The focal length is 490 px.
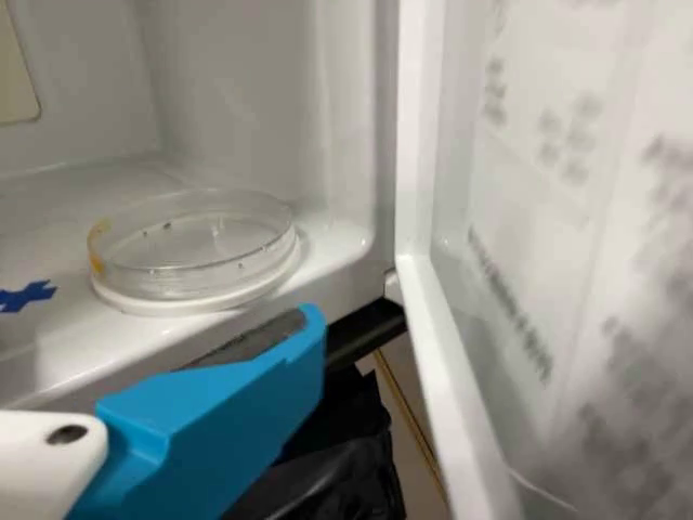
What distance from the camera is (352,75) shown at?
20.0cm

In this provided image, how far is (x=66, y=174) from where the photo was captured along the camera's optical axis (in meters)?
0.34

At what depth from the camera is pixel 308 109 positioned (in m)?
0.23

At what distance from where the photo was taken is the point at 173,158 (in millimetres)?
363

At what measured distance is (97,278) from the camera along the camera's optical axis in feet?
0.67

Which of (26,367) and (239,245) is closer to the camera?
(26,367)

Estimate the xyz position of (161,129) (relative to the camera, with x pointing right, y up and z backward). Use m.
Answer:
(-0.138, 0.097, -0.367)

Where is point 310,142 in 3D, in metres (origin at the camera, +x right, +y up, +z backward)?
(-0.018, 0.057, -0.239)

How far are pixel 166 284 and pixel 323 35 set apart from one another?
0.12 m

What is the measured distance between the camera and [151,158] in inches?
14.52

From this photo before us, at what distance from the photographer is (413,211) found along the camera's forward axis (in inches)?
7.58

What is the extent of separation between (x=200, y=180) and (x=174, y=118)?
0.05 m

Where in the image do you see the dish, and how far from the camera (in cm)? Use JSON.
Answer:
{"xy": [194, 246], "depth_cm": 23.7}

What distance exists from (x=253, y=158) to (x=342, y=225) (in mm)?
79

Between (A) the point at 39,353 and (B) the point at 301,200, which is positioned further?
(B) the point at 301,200

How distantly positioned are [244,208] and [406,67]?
13.4 centimetres

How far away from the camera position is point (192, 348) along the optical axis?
0.19m
